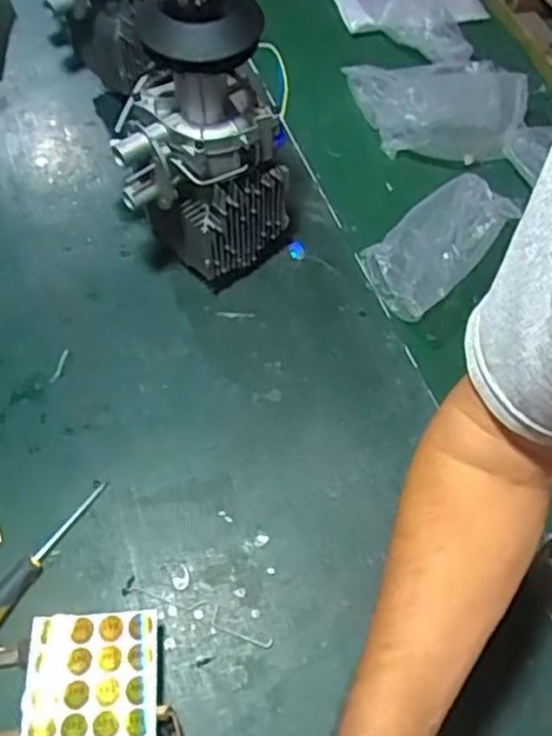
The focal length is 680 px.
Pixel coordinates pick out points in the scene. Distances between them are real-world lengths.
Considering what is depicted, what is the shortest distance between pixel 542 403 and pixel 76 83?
906 millimetres

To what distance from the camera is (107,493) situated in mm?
692

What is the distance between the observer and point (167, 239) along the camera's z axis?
787 mm

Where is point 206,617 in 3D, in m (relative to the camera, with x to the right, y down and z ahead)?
(-0.065, 0.232, 0.641)

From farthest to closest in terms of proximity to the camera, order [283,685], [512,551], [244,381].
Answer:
[244,381], [283,685], [512,551]

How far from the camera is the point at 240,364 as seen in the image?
764 mm

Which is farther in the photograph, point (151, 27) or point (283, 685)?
point (283, 685)

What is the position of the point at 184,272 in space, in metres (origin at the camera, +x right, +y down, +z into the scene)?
(-0.112, -0.118, 0.834)

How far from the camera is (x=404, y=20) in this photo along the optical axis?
2.097 metres

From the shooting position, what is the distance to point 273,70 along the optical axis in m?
0.946

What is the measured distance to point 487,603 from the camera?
0.409 metres

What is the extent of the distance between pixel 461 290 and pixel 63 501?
1.226 metres

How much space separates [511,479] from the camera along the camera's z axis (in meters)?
0.408

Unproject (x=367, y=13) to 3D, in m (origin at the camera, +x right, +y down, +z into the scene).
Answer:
(0.281, -1.093, 2.059)

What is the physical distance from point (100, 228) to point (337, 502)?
0.473 meters

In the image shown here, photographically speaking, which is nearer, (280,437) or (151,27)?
(151,27)

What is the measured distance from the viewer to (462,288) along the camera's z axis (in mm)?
1668

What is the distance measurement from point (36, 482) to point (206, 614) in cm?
22.3

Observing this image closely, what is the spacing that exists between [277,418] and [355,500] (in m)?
0.119

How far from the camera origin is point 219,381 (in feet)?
2.477

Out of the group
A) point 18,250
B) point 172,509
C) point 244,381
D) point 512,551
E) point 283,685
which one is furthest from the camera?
point 18,250

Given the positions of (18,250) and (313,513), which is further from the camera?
(18,250)

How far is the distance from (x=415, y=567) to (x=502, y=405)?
0.368ft
